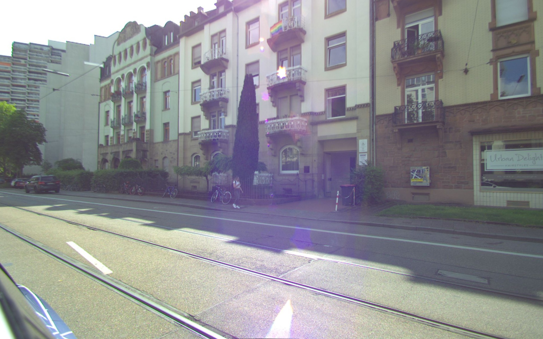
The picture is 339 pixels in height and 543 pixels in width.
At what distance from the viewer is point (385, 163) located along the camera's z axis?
657 inches

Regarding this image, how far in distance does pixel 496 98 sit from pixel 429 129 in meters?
3.09

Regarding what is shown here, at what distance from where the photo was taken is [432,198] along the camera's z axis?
1507 cm

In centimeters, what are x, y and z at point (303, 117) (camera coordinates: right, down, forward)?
(257, -349, 1979)

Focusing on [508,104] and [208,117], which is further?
[208,117]

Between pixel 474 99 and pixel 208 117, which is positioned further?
pixel 208 117

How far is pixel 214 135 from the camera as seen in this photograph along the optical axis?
24047mm

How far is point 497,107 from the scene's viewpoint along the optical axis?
13570mm

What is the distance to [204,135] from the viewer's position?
26.1m

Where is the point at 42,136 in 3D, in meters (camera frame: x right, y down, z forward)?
(-39.31, -5.41, 49.41)

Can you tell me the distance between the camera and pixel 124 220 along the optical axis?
32.8ft

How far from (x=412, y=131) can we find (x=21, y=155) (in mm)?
57549

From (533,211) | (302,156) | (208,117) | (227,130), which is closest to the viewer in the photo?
(533,211)

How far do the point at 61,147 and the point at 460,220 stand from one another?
65.3 m

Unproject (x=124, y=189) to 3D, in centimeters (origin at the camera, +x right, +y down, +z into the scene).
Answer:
(-1190, 167, 2354)

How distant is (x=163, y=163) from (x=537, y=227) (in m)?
30.2

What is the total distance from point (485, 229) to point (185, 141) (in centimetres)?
2541

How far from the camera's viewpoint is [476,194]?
1394 cm

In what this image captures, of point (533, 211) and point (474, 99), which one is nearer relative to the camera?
point (533, 211)

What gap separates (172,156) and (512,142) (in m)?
27.3

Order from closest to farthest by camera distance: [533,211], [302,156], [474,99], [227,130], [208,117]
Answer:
[533,211]
[474,99]
[302,156]
[227,130]
[208,117]

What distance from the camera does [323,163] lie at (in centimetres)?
1980

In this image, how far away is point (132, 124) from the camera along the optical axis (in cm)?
3437
